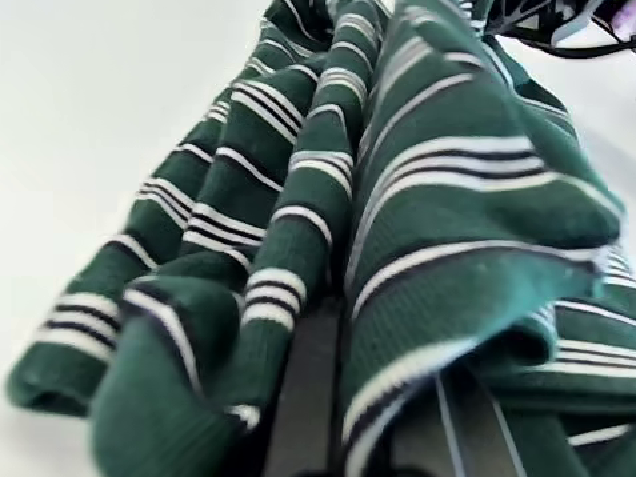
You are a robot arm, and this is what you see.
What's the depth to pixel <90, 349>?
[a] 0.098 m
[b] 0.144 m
[a]
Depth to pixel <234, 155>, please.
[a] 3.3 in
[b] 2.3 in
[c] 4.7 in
[c]
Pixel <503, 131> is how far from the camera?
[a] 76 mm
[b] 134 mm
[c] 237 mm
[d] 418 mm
[a]
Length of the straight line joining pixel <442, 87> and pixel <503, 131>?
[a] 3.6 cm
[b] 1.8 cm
[b]
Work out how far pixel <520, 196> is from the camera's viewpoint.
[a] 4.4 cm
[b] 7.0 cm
[b]
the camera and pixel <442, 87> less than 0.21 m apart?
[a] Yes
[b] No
[a]
